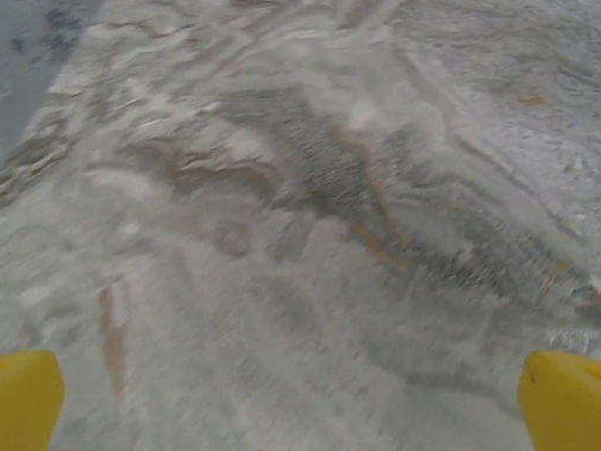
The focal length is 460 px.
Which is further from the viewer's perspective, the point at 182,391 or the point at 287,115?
the point at 287,115

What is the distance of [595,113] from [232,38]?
0.166 metres

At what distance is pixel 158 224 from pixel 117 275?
2.8 cm

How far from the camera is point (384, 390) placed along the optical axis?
157mm

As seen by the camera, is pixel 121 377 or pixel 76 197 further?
pixel 76 197

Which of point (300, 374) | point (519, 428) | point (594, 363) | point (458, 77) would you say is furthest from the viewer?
point (458, 77)

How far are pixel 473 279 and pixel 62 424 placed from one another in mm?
166

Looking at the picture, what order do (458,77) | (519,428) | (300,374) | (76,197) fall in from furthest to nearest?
(76,197) → (458,77) → (300,374) → (519,428)

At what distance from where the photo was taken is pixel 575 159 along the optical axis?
16.8 centimetres

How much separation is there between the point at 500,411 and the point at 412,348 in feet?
0.104

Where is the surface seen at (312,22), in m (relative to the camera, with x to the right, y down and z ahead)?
(0.006, -0.099, 0.221)

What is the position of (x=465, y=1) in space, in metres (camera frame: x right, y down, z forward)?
(0.074, -0.100, 0.203)

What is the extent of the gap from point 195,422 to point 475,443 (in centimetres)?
9.5

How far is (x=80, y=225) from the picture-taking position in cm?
21.2

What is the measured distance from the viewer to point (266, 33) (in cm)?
22.6

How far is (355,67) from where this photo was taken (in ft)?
0.674

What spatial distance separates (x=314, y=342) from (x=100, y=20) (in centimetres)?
22.6

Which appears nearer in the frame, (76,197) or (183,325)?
(183,325)

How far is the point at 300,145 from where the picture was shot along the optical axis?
0.650ft

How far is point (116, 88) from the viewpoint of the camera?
0.238 meters

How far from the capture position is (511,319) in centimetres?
15.5

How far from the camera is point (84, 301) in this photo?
0.197 meters

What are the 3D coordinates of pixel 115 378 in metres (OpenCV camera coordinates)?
(-0.074, 0.061, 0.181)
